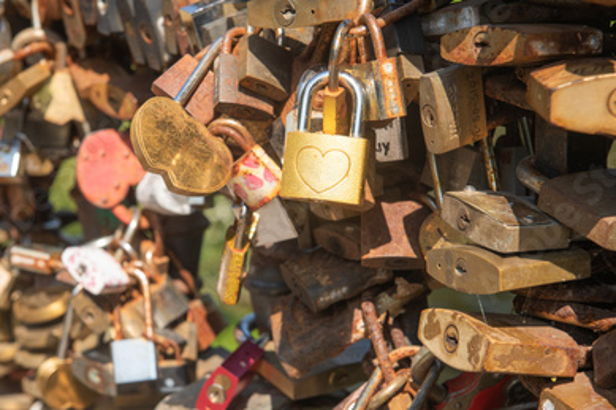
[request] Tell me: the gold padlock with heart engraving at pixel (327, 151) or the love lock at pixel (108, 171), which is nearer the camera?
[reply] gold padlock with heart engraving
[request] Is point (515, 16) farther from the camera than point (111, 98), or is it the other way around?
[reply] point (111, 98)
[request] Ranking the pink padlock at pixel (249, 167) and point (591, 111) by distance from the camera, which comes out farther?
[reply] pink padlock at pixel (249, 167)
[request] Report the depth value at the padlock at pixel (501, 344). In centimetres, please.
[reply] 51.9
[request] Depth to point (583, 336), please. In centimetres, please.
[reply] 54.9
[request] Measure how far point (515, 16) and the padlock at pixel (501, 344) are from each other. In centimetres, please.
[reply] 13.8
